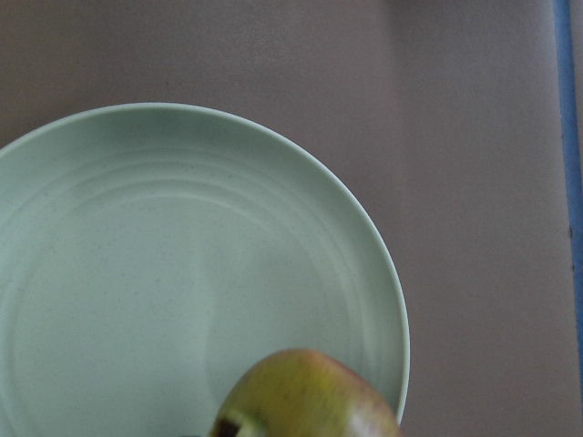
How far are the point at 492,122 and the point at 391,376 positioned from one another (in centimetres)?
15.0

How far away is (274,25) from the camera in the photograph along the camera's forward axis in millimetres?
226

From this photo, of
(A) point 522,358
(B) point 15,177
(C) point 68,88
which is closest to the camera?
(B) point 15,177

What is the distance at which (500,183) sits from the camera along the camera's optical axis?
23.8 centimetres

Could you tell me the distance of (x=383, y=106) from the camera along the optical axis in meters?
0.23

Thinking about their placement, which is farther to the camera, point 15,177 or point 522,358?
point 522,358

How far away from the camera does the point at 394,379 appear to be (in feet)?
0.68

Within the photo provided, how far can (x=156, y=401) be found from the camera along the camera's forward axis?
20.7cm

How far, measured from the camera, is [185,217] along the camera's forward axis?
0.21 m

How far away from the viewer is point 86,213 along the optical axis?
0.667 feet

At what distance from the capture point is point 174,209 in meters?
0.21

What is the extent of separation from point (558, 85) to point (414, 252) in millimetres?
131

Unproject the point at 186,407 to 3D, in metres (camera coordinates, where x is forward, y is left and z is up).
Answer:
(0.208, 0.053, -0.094)

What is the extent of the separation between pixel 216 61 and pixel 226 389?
169mm

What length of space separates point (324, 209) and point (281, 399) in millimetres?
91

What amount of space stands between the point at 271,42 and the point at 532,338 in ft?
0.72

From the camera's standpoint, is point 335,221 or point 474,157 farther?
point 474,157

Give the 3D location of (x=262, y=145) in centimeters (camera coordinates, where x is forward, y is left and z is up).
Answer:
(20.1, 1.4, 3.4)

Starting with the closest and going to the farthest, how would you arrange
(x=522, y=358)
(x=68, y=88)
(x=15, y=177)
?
1. (x=15, y=177)
2. (x=68, y=88)
3. (x=522, y=358)

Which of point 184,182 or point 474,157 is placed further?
point 474,157

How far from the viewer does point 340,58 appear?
0.753 ft

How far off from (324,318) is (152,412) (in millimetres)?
97

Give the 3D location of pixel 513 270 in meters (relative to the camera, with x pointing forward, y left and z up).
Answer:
(0.237, -0.124, -0.030)
